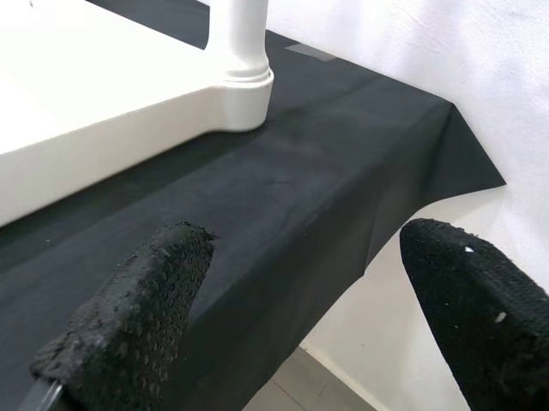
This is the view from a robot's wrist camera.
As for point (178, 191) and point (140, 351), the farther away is point (178, 191).
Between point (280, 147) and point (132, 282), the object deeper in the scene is point (280, 147).
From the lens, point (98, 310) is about 6.0 centimeters away.
